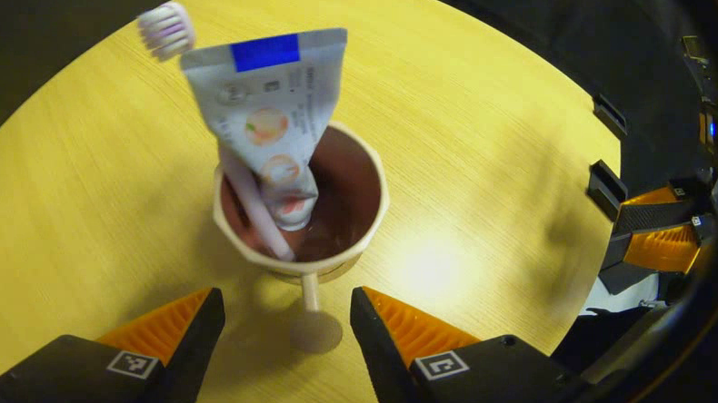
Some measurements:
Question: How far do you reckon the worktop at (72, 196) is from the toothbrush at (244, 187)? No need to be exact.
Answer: 23 cm

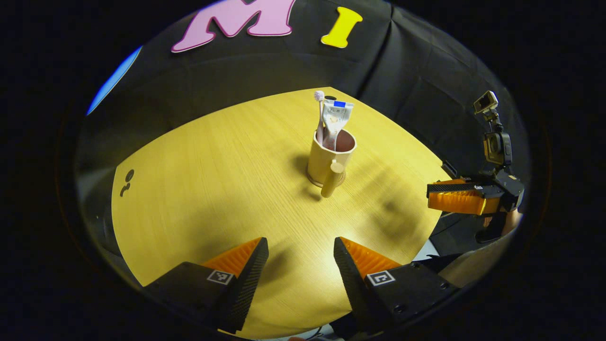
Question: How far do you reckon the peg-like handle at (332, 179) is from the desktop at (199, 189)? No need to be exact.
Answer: 27 cm

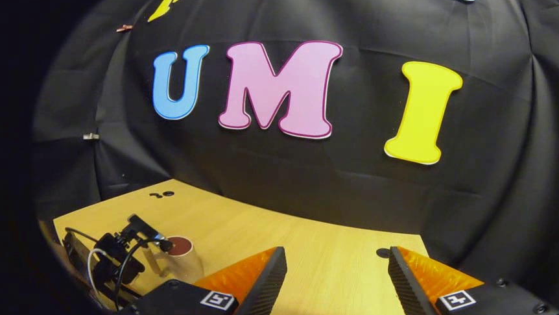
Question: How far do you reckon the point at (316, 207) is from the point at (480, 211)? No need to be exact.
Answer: 56 cm

